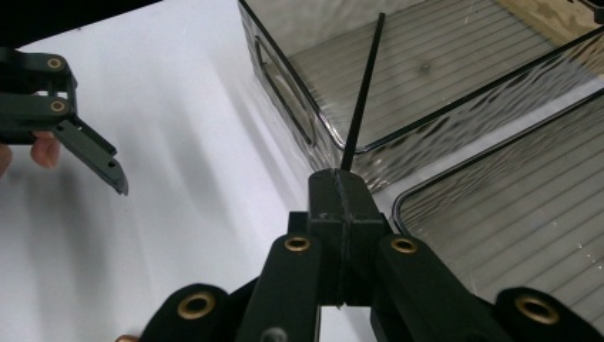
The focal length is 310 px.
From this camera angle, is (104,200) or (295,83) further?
(104,200)

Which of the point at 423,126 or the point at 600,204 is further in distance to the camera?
the point at 600,204

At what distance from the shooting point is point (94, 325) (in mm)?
187

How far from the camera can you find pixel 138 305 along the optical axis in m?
0.191

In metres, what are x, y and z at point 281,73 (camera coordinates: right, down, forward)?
(-0.012, -0.058, 0.185)

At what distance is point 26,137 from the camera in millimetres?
166

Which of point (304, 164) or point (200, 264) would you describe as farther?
point (304, 164)

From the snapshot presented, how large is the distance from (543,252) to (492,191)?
0.045 metres

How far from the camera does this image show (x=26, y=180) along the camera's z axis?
0.240 meters

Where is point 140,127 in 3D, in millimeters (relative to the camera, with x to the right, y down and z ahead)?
(-134, -36, 256)

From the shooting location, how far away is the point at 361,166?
0.499 feet

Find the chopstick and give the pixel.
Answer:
(361, 100)

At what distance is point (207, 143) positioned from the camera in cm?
24.4

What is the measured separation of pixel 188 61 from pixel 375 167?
8.45 inches

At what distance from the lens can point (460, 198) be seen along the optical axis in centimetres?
20.6

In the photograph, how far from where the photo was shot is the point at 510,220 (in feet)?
0.647

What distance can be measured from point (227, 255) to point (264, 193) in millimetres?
49

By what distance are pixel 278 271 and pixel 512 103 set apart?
205 millimetres
